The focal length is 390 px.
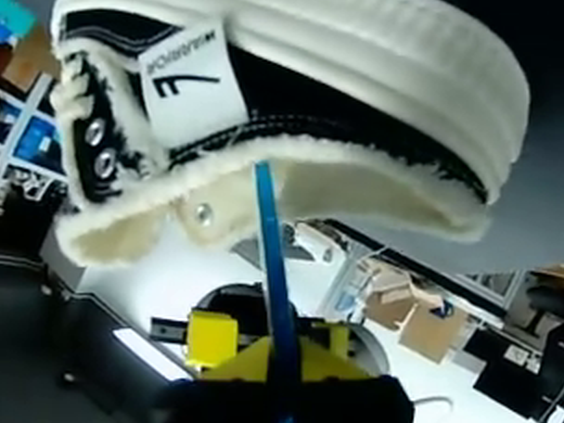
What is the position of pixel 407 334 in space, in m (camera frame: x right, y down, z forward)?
(0.599, 0.596, 1.739)

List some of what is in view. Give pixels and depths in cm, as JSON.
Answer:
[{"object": "shoe", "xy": [327, 73], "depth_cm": 9.9}]

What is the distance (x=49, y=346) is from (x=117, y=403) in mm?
1016

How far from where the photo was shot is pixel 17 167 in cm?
267.5

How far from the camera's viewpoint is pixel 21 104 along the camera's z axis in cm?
238.2

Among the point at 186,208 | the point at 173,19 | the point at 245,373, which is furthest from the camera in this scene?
the point at 186,208

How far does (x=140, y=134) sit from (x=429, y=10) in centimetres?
9.9

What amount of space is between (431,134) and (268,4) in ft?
0.201

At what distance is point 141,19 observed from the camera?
0.422 feet

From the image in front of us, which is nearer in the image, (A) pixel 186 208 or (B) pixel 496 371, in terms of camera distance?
(A) pixel 186 208

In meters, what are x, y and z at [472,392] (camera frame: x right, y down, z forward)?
(1.589, 1.536, 2.741)

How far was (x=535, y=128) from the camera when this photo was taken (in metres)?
0.115

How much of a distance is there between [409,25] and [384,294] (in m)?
1.641

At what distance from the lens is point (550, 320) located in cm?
215.2

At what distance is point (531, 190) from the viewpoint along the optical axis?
0.523 ft

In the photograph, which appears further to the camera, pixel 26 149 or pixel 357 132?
pixel 26 149

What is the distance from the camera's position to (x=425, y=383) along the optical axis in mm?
2849

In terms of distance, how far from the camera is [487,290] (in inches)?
48.75
